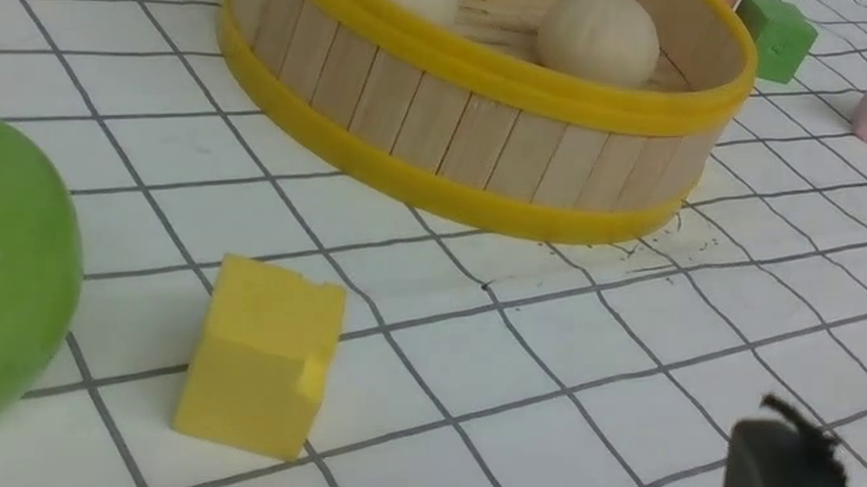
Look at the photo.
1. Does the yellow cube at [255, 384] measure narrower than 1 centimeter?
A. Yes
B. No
B
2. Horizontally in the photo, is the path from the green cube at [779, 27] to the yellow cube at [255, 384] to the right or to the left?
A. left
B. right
A
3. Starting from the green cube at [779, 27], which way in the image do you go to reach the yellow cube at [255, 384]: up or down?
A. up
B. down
B
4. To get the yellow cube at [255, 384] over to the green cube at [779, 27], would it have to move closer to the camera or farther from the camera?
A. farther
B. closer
A
